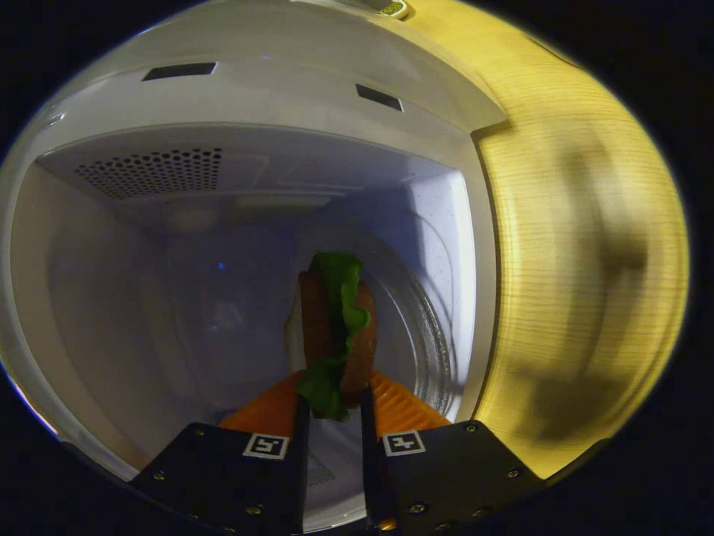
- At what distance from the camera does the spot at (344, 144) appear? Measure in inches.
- 2.7 inches
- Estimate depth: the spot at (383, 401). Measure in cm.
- 9.0 centimetres
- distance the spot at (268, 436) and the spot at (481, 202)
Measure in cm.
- 15.7 centimetres
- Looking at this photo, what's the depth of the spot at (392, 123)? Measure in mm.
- 72 millimetres
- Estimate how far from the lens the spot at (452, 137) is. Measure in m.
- 0.096 metres
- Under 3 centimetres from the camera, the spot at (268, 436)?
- No
